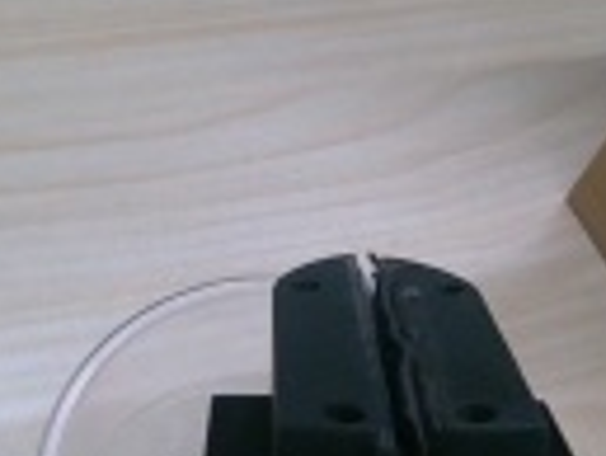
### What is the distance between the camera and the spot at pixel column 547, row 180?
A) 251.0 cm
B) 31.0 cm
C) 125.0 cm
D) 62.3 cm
B) 31.0 cm

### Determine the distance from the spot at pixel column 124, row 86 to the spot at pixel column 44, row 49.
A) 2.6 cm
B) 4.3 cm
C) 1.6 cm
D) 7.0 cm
A) 2.6 cm

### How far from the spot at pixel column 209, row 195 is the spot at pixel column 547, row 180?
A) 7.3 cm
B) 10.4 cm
B) 10.4 cm

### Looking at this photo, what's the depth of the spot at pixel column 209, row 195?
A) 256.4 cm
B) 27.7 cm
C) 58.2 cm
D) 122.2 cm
B) 27.7 cm

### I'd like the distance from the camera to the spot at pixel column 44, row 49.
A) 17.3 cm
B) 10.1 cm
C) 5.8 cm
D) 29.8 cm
D) 29.8 cm

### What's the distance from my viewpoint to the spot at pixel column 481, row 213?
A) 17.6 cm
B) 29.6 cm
B) 29.6 cm

